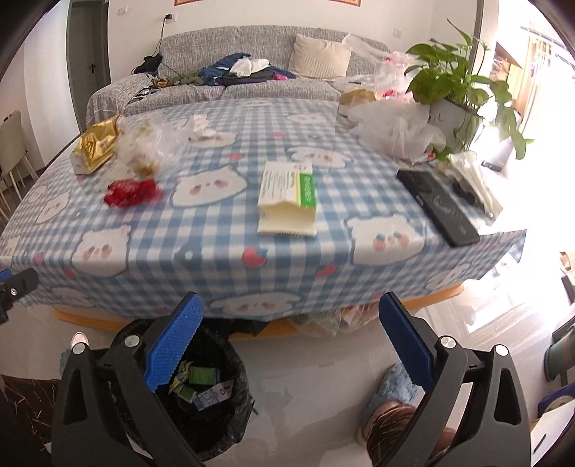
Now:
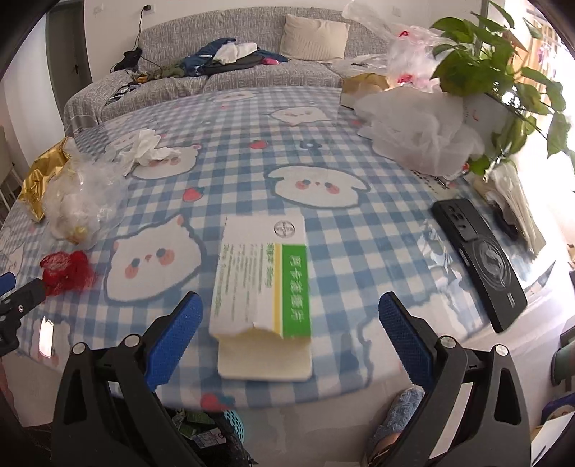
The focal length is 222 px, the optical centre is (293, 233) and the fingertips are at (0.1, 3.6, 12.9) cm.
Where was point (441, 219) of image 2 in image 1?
[403, 179]
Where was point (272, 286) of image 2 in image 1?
[294, 187]
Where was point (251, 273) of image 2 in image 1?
[282, 182]
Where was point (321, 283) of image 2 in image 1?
[321, 199]
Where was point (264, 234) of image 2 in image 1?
[289, 167]
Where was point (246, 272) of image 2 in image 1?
[279, 182]
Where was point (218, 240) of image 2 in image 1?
[257, 176]
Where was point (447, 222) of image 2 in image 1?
[407, 180]
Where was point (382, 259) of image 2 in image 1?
[359, 192]
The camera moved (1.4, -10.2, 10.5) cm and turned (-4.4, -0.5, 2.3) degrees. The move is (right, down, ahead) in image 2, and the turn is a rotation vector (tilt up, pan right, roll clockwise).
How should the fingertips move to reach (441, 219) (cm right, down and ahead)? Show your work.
Match in image 1: (403, 179)
Lens distortion: too large to triangulate
Depth ≈ 20.1 cm
Right of the camera ≈ 16.1 cm
Down from the camera ≈ -1.5 cm
Offset = (right, down, depth) - fingertips = (16.1, -1.5, 20.1) - (0.1, 3.6, 12.9) = (16.0, -5.1, 7.2) cm
If I closed now, would that point be between the fingertips? no
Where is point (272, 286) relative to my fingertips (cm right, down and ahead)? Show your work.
Match in image 1: (294, 187)
Lens distortion: small
Without the rotation = (294, 187) rotated by (4.4, 0.5, -2.3) degrees = (294, 169)
Disparity in y = 169 - 286 = -117 px
Pixels from centre = 169 - 233 = -64 px
Depth = (focal length · move down - pixels from centre · move ahead) / disparity = (222 · (-10.2) - (-64) · 10.5) / (-117) = (-2264.4 - (-672)) / (-117) = -1592.4 / (-117) = 13.6 cm
Right of the camera = (x - centre x) · depth / focal length = (272 - 293) · 13.6 / 222 = -1.3 cm
Down from the camera = (y - centre y) · depth / focal length = (286 - 233) · 13.6 / 222 = 3.2 cm
Offset = (right, down, depth) - fingertips = (-1.3, 3.2, 13.6) - (0.1, 3.6, 12.9) = (-1.4, -0.4, 0.7) cm
If I closed now, would that point be between the fingertips? maybe
